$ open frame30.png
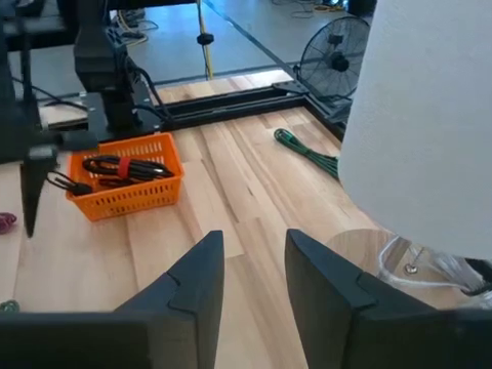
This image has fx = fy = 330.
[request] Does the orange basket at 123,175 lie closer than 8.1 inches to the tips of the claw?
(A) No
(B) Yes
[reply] (A)
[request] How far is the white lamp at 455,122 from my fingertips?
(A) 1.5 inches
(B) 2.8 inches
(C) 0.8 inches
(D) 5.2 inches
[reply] (D)
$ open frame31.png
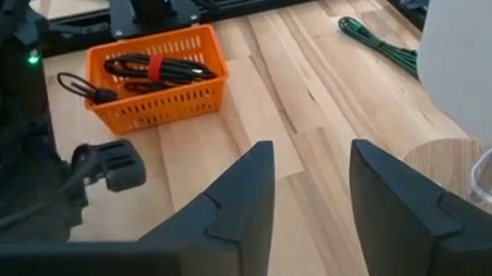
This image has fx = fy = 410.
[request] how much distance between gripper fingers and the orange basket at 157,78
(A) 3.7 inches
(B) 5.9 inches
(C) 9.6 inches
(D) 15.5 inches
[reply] (D)
